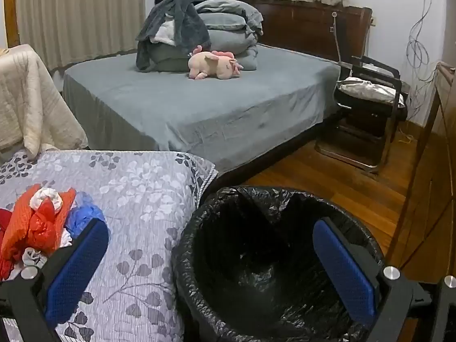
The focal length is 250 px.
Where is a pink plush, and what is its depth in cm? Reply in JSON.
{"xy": [204, 65], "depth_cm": 134.6}
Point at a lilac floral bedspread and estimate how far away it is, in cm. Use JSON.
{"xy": [123, 336], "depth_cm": 24.3}
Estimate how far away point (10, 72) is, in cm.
51.9
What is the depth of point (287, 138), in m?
1.385
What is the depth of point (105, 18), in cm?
225.4
